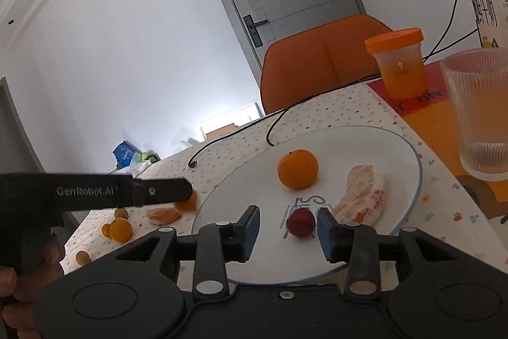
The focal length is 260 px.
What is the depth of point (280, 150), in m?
0.316
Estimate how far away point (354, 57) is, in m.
0.764
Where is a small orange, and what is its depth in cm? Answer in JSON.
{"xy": [298, 168], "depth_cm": 26.8}
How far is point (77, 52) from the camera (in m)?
1.582
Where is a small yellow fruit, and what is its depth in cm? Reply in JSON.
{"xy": [82, 257], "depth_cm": 29.4}
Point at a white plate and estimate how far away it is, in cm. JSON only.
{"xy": [280, 258], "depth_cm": 19.8}
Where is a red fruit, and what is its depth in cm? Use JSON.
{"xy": [300, 224], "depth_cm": 20.6}
